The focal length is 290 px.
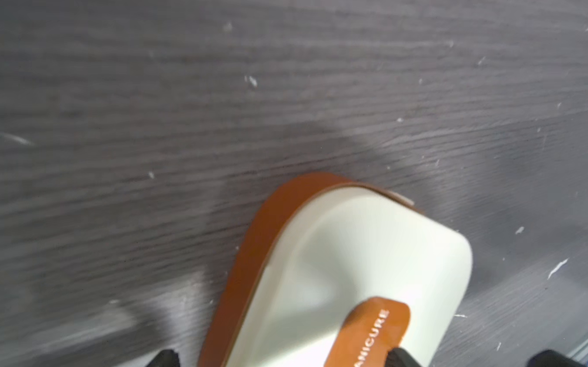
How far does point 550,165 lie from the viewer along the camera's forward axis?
0.700 feet

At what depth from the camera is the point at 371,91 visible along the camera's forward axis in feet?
0.38

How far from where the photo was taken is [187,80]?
8.1cm

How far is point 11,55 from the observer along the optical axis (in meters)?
0.06

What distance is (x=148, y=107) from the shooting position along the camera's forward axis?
78 mm

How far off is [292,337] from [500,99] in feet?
0.51

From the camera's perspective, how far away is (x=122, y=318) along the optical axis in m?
0.09

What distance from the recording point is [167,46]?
77 mm

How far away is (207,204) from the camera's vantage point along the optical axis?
3.66 inches

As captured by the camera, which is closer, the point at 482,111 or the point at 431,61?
the point at 431,61

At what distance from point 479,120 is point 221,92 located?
134 mm

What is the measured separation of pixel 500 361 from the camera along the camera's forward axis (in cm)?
27.6

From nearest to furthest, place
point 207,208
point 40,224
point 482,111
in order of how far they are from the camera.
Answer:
point 40,224
point 207,208
point 482,111

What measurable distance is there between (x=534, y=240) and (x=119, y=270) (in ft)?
0.93

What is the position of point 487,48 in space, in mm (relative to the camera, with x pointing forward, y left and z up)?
(144, -88, 57)

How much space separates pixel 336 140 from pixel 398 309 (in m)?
0.06

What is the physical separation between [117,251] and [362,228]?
0.240ft

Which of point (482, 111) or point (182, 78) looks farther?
point (482, 111)

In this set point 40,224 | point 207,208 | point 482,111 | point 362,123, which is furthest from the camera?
point 482,111

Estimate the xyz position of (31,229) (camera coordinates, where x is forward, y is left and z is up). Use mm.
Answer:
(70, 67, -11)

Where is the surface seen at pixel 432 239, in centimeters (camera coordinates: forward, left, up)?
(10.7, -4.9, -1.9)

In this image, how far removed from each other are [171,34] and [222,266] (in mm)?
69
